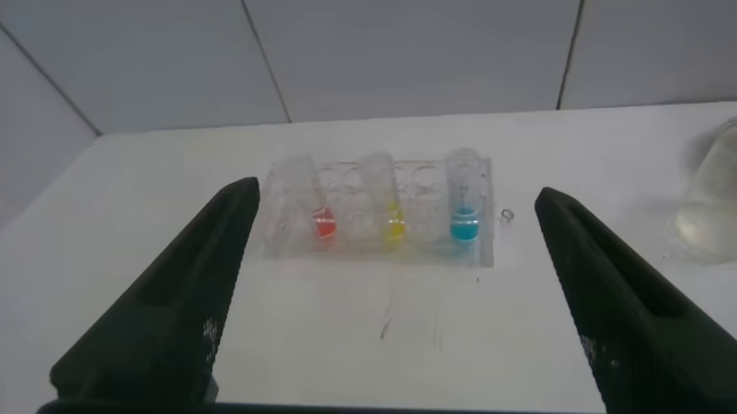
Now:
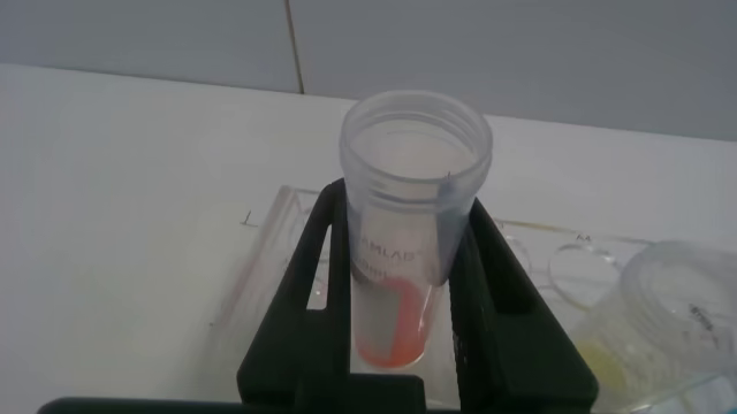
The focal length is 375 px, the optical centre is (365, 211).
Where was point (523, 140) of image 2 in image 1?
[415, 127]
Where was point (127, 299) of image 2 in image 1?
hidden
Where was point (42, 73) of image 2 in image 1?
[144, 133]
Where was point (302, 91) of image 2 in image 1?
[289, 121]
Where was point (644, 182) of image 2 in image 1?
[478, 139]
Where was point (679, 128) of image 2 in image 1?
[501, 106]
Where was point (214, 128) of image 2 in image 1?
[245, 148]
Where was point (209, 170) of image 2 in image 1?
[245, 170]
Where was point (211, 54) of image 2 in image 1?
[238, 107]
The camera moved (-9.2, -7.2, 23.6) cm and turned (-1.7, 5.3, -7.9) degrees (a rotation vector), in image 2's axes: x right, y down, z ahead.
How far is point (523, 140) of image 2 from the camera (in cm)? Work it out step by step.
Match in image 1: (415, 127)
Lens distortion: small
Without the rotation = (415, 127) rotated by (1.7, -5.3, 7.9) degrees = (392, 121)
Parallax in x = 392 - 523 = -131 px
Pixels from centre = 392 - 365 = 27 px
Depth = (focal length * move right - pixels from centre * move ahead) / parallax = (375 * (-9.2) - 27 * 23.6) / (-131) = (-3450 - 637.2) / (-131) = -4087.2 / (-131) = 31.2 cm
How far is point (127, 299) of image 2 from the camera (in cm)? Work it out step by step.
Match in image 1: hidden, so can't triangulate
Estimated depth: about 22.5 cm
